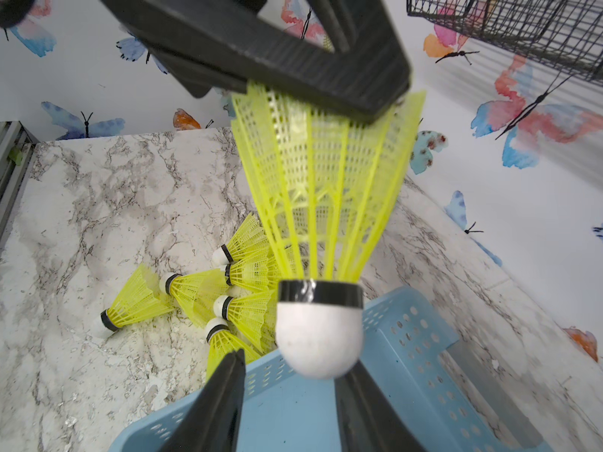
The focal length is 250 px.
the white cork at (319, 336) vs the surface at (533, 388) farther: surface at (533, 388)
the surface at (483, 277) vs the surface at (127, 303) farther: surface at (483, 277)
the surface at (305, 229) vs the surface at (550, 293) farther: surface at (550, 293)
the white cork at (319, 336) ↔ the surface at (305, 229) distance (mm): 28
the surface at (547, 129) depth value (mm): 376
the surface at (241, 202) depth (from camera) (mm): 436
